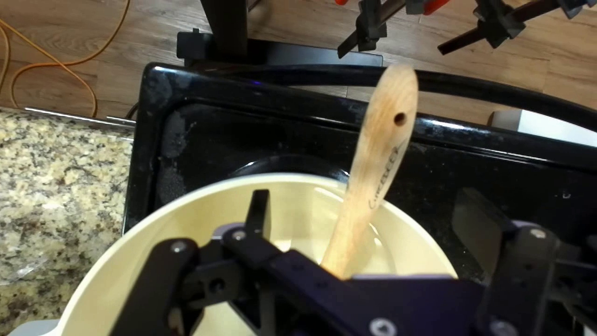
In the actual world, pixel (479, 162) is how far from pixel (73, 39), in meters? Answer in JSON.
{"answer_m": 1.227}

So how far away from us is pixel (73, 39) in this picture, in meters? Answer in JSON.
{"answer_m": 1.078}

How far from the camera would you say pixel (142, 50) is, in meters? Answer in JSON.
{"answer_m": 1.116}

